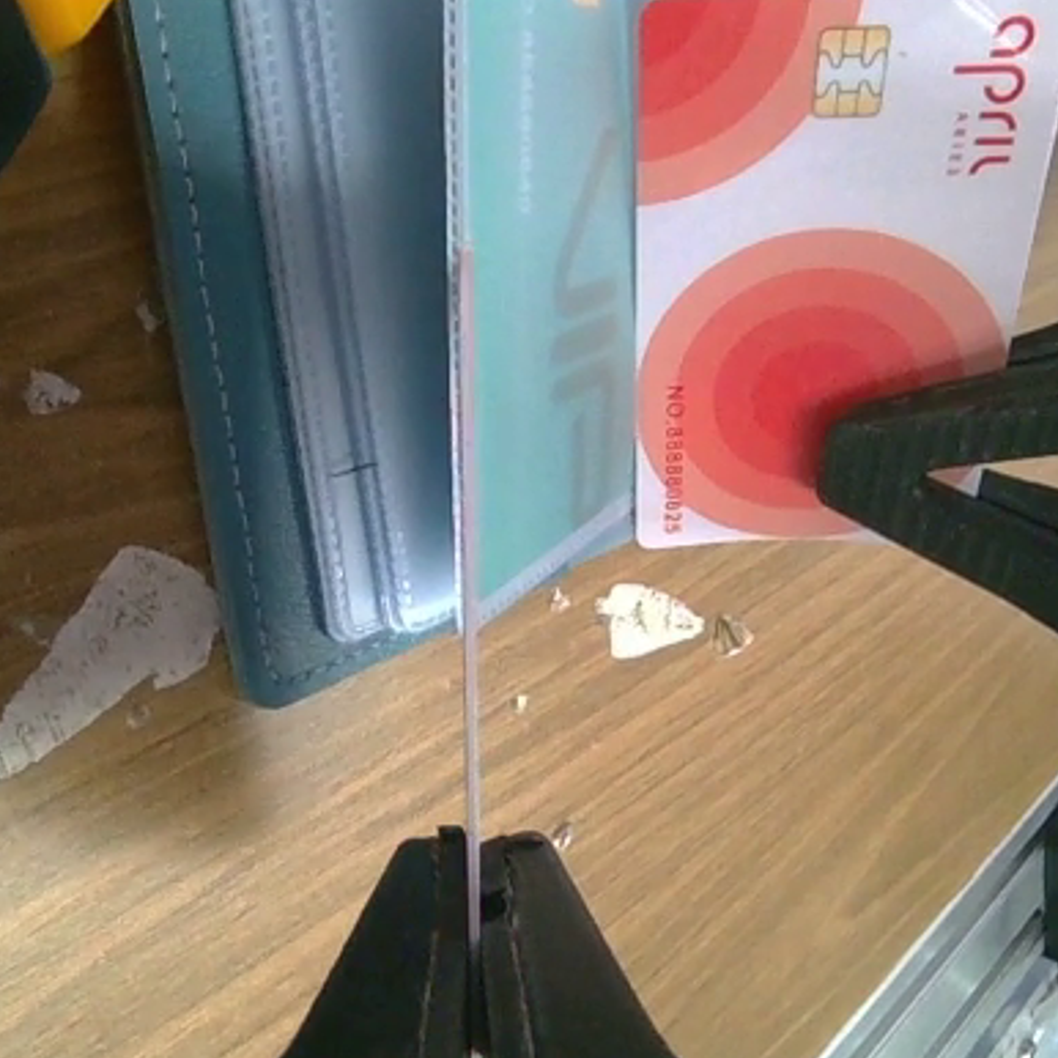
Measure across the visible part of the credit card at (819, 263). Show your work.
Real size ≈ 5.3 cm
Opposite edges: (640, 263), (1026, 263)
Size in pixels = 1026 − 640 = 386 px
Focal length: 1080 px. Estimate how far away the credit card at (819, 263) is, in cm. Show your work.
Distance = focal length × real size / size in pixels = 1080 × 5.3 / 386 = 14.8 cm
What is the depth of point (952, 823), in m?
0.289
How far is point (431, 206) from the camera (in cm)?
12.8
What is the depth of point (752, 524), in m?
0.178
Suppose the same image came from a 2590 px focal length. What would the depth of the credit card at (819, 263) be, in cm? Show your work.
Distance = focal length × real size / size in pixels = 2590 × 5.3 / 386 = 35.6 cm
